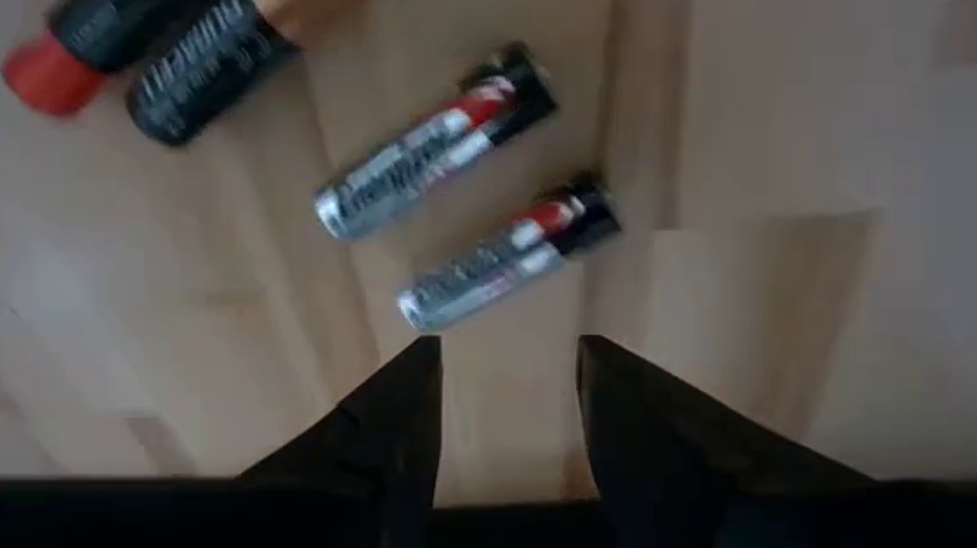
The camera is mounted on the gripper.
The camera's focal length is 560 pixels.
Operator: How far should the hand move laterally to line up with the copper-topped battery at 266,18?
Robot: Left 42 millimetres.
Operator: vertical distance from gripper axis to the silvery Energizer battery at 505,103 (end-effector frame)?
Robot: Up 48 millimetres.
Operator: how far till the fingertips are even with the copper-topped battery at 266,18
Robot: 6 millimetres.
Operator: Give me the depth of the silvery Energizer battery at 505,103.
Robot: 101 millimetres.
